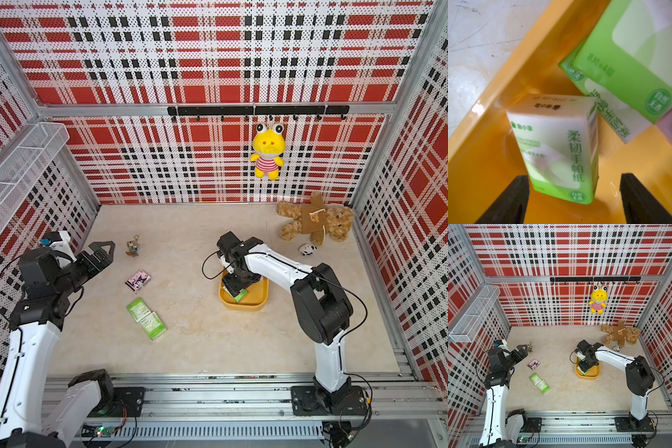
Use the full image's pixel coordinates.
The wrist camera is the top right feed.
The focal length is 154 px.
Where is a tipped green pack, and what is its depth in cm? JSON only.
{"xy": [561, 152], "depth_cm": 9.3}
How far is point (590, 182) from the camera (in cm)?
10.0
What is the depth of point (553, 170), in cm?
10.1
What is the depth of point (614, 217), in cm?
16.1
